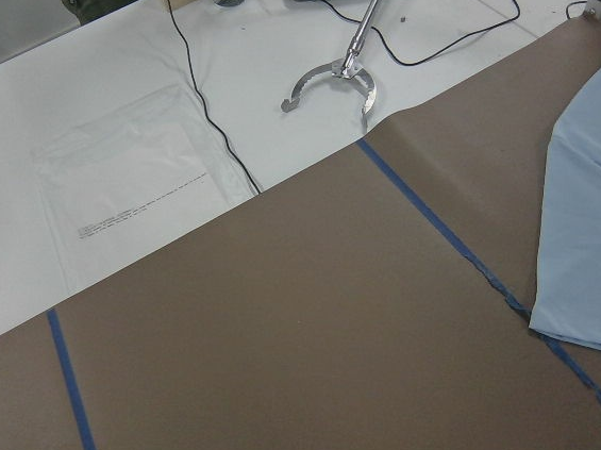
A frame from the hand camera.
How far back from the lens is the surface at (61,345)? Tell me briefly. 50.9 centimetres.
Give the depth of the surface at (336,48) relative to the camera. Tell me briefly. About 87.6 centimetres.
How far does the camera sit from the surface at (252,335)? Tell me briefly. It's 48.7 centimetres away.
